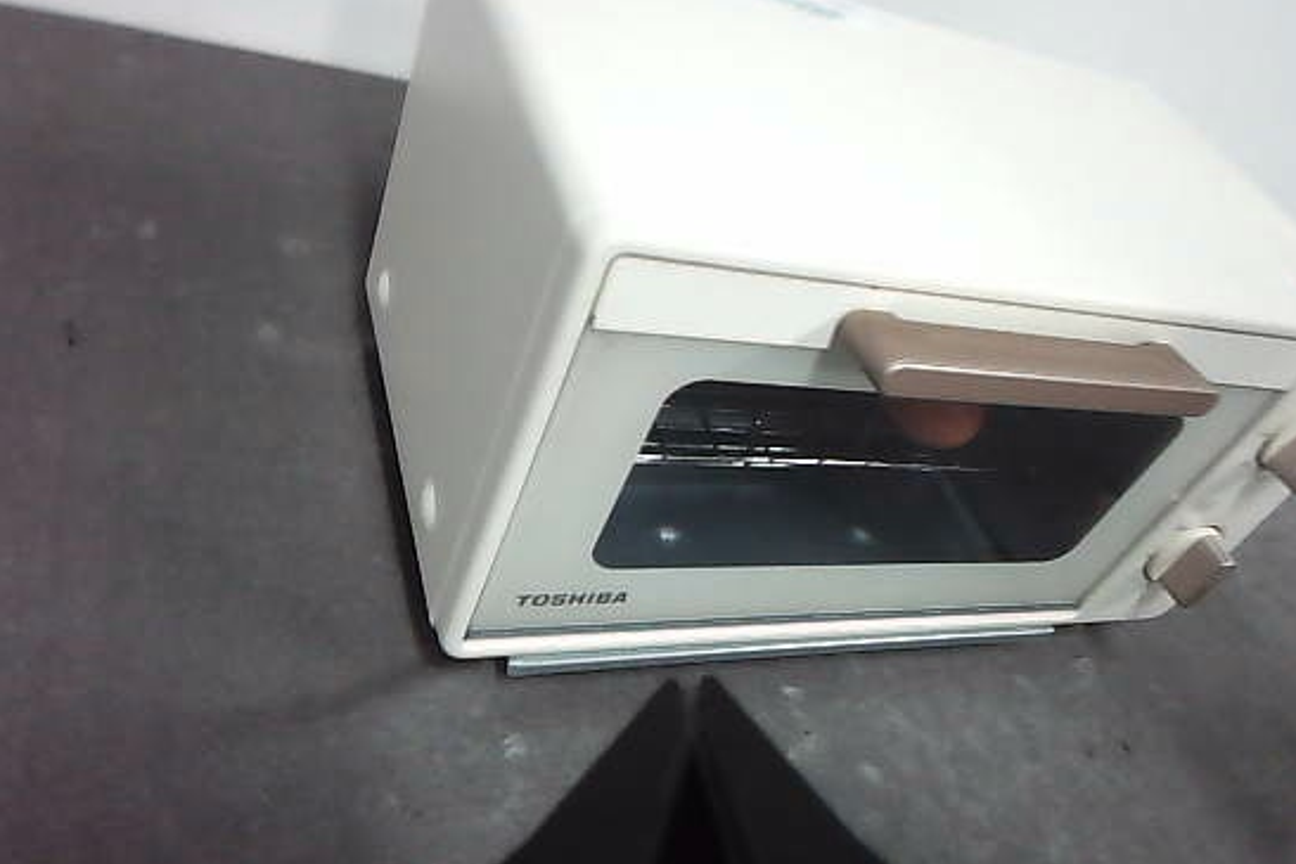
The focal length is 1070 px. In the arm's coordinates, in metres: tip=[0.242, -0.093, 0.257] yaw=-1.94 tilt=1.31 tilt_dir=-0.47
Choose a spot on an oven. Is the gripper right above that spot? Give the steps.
Oven: at (865, 164)
Where the gripper would land: below the image
Error right in the image ~ 0.063 m
Error up in the image ~ 0.245 m
Image right, in the arm's axes = (cos(yaw), sin(yaw)) = (cos(-1.94), sin(-1.94)) = (-0.361, -0.933)
Image up, in the arm's axes = (-sin(yaw), cos(yaw)) = (0.933, -0.361)
Move = error right * image right + error up * image up = 0.063 * (-0.361, -0.933) + 0.245 * (0.933, -0.361) = (0.206, -0.147) m
New position = tip + move = (0.242, -0.093) + (0.206, -0.147) = (0.448, -0.240) m
Distance to move = sqrt(0.206**2 + (-0.147)**2) = 0.253 m
Lined up (within 0.02 m)? 0.253 >= 0.02, so no
